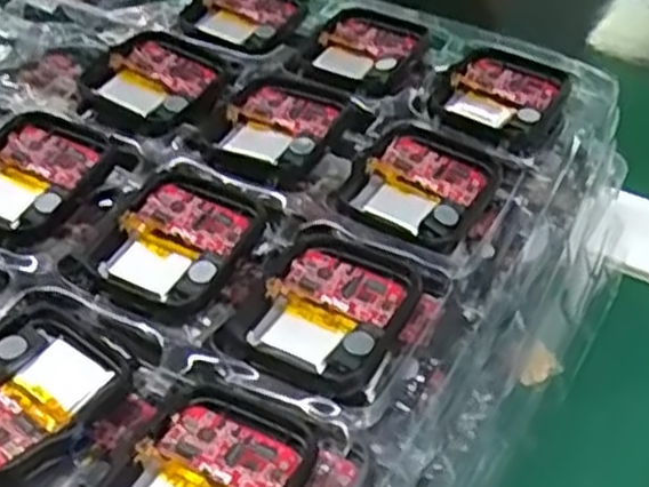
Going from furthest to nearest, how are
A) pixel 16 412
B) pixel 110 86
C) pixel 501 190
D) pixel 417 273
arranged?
pixel 110 86
pixel 501 190
pixel 417 273
pixel 16 412

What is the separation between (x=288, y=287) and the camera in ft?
0.745

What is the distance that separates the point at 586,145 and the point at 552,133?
0.014 metres

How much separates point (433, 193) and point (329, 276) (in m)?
0.046

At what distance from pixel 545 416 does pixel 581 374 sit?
0.022 metres

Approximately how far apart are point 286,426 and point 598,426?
0.115 m

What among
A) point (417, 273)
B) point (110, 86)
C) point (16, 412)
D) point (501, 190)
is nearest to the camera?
point (16, 412)

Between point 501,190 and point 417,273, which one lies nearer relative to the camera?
point 417,273

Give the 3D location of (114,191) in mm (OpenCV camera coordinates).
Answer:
(-63, -16, 261)

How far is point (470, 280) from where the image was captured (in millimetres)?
239

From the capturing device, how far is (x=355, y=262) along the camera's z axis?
0.764ft

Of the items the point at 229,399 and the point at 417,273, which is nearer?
the point at 229,399

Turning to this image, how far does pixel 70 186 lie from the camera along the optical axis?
0.253 meters

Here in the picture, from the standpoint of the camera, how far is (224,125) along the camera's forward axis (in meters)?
0.275

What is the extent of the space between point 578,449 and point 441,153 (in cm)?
9.7

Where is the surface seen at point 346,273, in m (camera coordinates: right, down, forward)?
(0.006, 0.008, 0.230)

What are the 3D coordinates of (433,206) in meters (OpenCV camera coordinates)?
(0.031, -0.011, 0.250)

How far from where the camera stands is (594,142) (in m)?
0.283

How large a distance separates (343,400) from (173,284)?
0.057 m

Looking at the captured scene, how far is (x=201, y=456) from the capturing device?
192 mm

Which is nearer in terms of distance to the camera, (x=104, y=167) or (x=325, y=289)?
(x=325, y=289)

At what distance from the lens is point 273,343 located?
8.54 inches

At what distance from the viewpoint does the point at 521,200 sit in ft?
0.846
